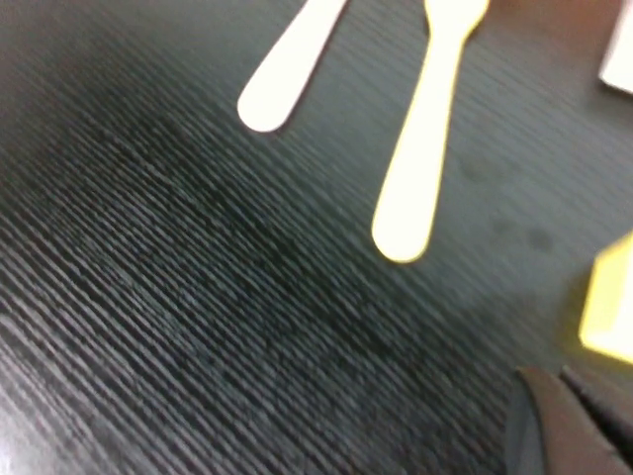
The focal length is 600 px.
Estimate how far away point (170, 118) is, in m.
0.279
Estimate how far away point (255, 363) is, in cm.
25.2
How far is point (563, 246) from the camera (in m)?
0.258
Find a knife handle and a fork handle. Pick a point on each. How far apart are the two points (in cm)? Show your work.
Knife handle: pixel (287, 68), depth ≈ 27.9 cm
Fork handle: pixel (419, 149), depth ≈ 26.1 cm
Gap across the image ≈ 7.1 cm
Depth gap = 27.9 - 26.1 = 1.8 cm
Straight-line distance = sqrt(gap across the image^2 + depth gap^2) = sqrt(7.1^2 + 1.8^2) = 7.3 cm
